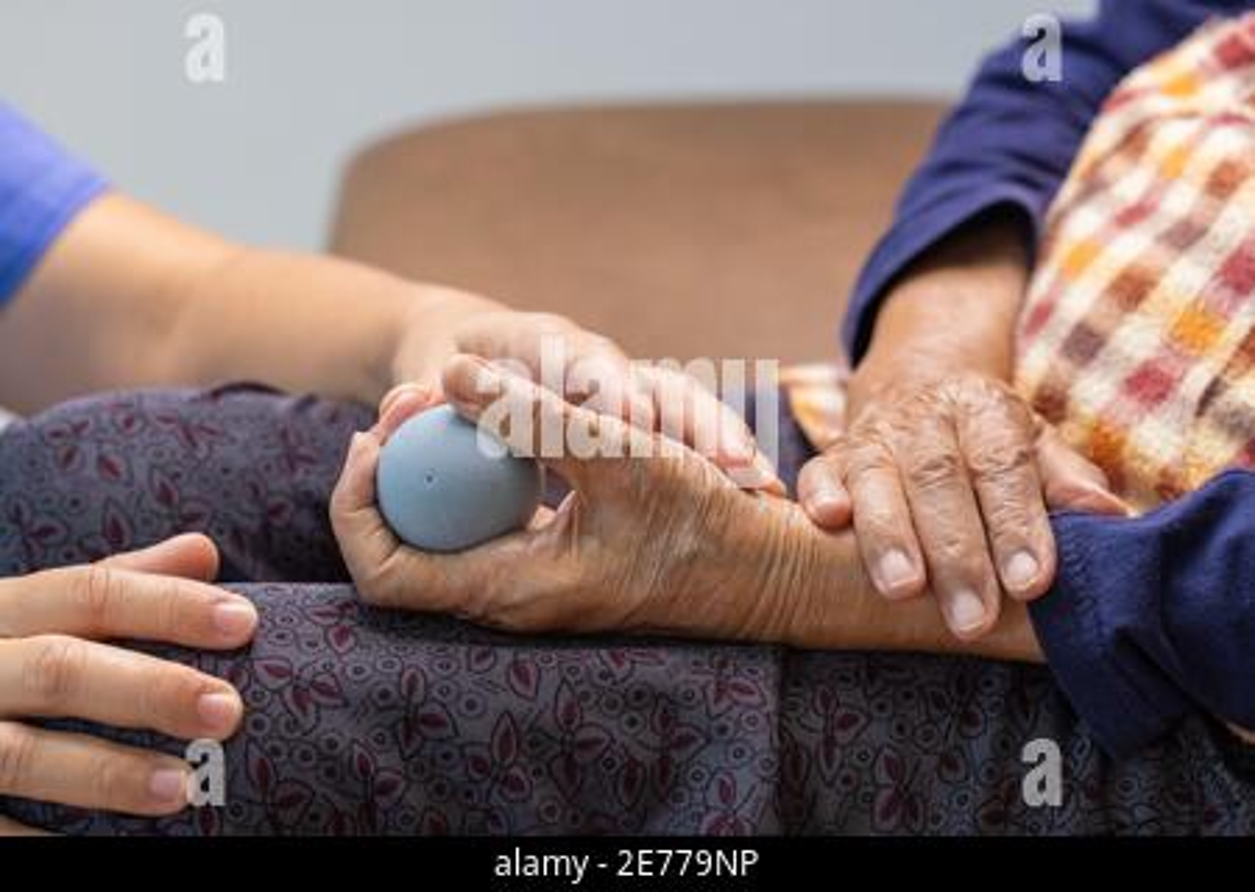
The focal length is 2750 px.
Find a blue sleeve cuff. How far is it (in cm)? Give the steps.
Position in the image: (1094, 650)
Endpoints: (1055, 519), (1136, 748)
Apparent size = sqrt((1136 - 1055)^2 + (748 - 519)^2) = 243 px
Real size ≈ 9.5 cm
Depth = focal length * real size / apparent size = 2750 * 9.5 / 243 = 107.5 cm
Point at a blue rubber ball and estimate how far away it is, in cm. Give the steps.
Position in the image: (453, 486)
Endpoints: (380, 464), (536, 505)
Apparent size = sqrt((536 - 380)^2 + (505 - 464)^2) = 161 px
Real size ≈ 6.4 cm
Depth = focal length * real size / apparent size = 2750 * 6.4 / 161 = 109.3 cm
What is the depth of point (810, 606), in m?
1.10
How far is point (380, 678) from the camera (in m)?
1.06
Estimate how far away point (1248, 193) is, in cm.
119.6
